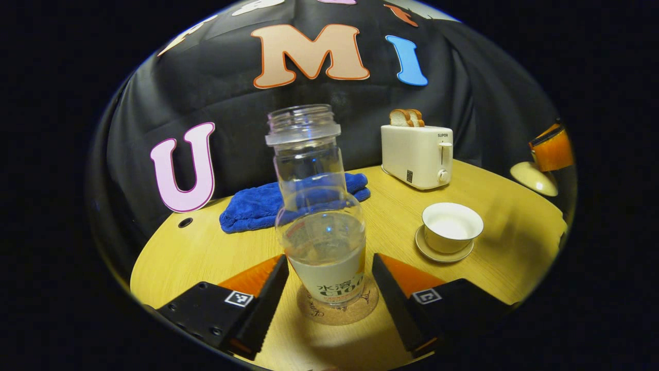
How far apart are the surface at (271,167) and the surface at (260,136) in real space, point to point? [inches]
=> 4.4 in
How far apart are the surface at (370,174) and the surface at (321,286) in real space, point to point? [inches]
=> 16.9 in
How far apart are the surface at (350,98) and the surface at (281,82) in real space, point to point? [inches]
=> 8.3 in
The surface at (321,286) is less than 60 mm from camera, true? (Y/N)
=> N
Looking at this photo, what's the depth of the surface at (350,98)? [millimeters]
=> 429 mm
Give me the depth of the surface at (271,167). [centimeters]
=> 46.2 cm
